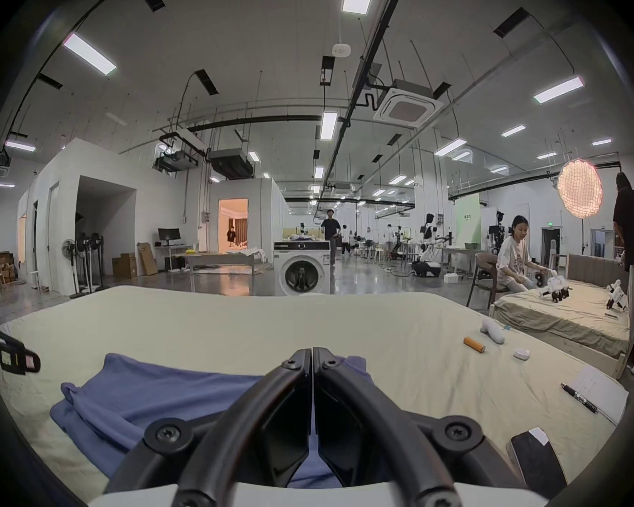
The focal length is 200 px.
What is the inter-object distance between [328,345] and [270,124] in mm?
8036

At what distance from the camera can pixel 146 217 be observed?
4298 millimetres

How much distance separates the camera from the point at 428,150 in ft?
20.347

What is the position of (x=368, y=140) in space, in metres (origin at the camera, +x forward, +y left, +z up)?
(7.546, -2.134, 4.761)

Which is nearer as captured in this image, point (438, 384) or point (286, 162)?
point (438, 384)

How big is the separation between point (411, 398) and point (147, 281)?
16.948 ft

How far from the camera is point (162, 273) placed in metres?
4.736

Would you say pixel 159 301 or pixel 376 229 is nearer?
pixel 159 301

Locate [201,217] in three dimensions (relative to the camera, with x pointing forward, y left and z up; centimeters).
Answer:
(611.0, 388.2, 125.7)

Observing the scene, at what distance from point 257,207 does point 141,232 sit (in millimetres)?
3880

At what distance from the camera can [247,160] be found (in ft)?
19.593

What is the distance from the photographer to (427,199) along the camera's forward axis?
6313 millimetres

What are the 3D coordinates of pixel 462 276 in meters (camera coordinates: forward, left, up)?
(4.106, -3.526, -0.525)

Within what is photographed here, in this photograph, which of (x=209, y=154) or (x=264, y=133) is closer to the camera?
(x=209, y=154)

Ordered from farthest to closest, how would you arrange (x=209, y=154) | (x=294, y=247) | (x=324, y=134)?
(x=209, y=154), (x=324, y=134), (x=294, y=247)

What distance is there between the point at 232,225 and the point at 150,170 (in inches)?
141.40

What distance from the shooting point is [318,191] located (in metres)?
8.612

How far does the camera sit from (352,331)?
58.3cm

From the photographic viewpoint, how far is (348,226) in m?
8.127

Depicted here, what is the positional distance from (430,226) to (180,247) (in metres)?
6.897

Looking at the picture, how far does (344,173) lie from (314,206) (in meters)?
2.241

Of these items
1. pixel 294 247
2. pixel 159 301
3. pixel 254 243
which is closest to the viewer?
pixel 159 301

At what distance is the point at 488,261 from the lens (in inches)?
69.27
